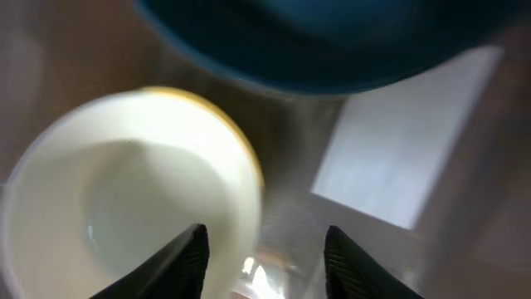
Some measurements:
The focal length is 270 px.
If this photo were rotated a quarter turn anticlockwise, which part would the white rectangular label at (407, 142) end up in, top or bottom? top
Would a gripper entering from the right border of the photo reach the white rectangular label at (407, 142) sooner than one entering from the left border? yes
